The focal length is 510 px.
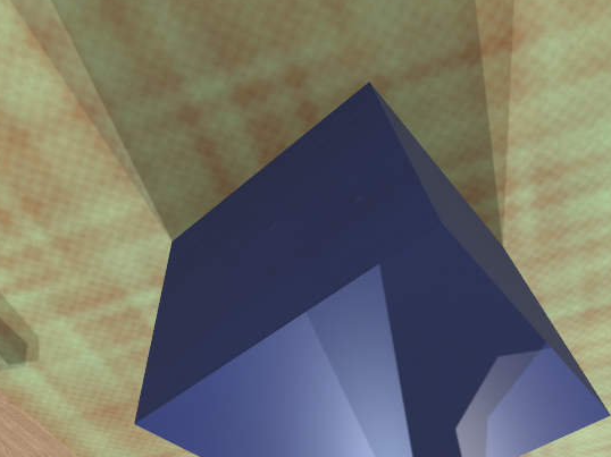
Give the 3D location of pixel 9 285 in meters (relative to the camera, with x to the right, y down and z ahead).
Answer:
(-0.051, 0.010, 0.087)

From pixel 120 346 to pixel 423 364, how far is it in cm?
6.5

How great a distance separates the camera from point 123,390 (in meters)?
0.106

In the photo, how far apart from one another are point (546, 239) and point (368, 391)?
0.051 metres

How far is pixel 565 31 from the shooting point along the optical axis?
69mm

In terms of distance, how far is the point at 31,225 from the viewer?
8.0cm

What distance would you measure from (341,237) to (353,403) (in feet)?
0.065

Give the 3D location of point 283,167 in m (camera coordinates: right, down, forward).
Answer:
(-0.003, -0.009, 0.073)

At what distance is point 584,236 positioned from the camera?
0.091m

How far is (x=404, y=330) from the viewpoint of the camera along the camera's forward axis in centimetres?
5.2

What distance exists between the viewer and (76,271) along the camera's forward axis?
0.086 m

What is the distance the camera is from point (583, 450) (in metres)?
0.135

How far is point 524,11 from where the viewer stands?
0.067 meters
